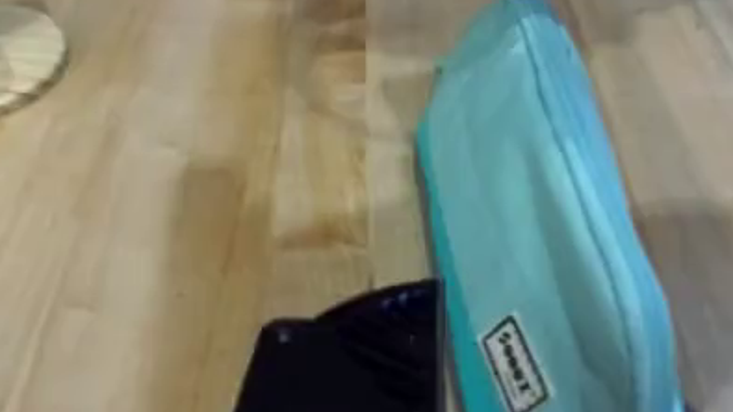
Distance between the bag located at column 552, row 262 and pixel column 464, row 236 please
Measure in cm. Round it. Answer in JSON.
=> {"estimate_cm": 4}
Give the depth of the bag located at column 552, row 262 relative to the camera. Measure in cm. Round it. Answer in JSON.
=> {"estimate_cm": 22}
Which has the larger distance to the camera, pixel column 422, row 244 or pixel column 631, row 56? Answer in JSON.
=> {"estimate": "pixel column 631, row 56"}
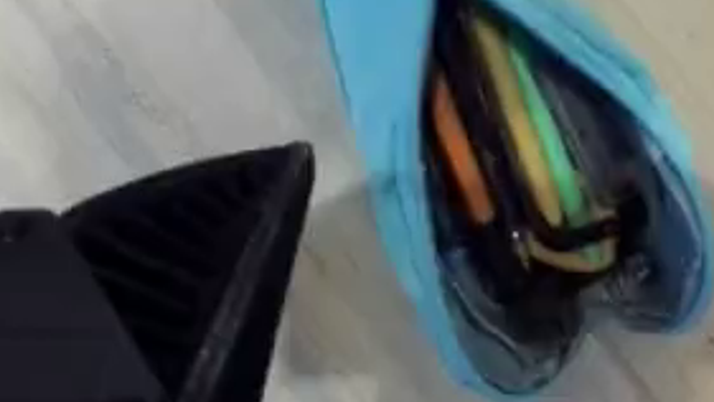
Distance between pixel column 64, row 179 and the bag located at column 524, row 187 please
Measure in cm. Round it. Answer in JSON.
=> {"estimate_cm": 19}
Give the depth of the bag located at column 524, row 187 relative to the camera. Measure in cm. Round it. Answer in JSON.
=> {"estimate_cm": 36}
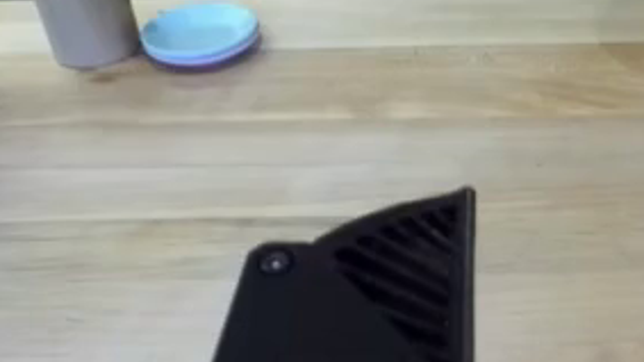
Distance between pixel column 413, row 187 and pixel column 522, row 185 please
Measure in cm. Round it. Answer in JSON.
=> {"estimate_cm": 6}
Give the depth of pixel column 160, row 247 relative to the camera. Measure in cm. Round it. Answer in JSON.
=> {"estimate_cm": 45}
